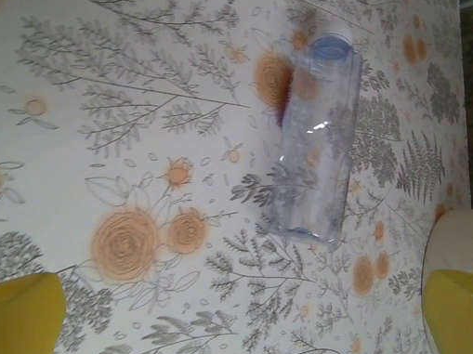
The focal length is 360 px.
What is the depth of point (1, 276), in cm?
16.7
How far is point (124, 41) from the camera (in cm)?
21.5
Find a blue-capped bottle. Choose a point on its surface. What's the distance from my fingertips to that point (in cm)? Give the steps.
Where the fingertips would meet: at (243, 288), depth ~ 9.4 cm
Blue-capped bottle: at (312, 168), depth ~ 26.7 cm
Forward = object depth - fingertip depth = 26.7 - 9.4 = 17.3 cm
Right of the fingertips ~ 5.4 cm
Down from the fingertips ~ -2.5 cm
Total distance = sqrt(forward**2 + right**2 + down**2) = sqrt(17.3**2 + 5.4**2 + (-2.5)**2) = 18.3 cm
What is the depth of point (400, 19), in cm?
47.0
